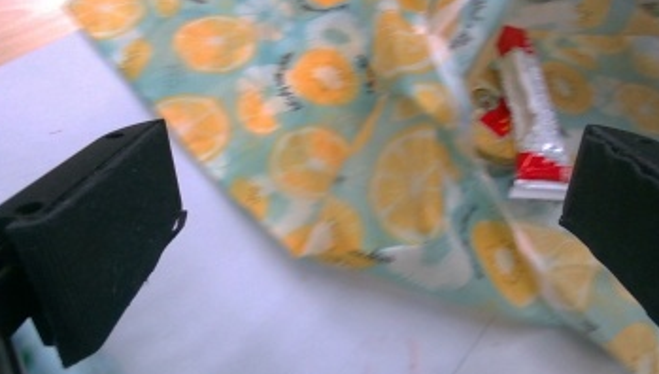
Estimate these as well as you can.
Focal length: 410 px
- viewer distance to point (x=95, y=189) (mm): 67
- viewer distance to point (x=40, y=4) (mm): 291
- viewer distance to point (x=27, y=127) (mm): 231
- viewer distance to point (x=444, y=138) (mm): 177
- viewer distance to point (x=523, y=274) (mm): 207
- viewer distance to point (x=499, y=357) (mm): 207
